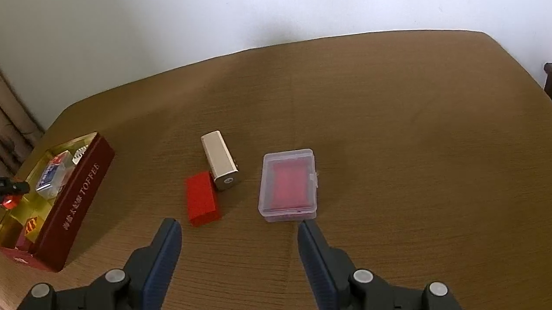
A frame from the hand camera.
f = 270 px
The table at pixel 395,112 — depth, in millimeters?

287 millimeters

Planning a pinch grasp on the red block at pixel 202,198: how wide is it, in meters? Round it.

0.03 meters

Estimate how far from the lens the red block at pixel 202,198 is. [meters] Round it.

0.27 meters

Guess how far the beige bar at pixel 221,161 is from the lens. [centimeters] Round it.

29 centimeters

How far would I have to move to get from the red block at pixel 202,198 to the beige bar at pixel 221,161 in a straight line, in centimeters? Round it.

5 centimeters

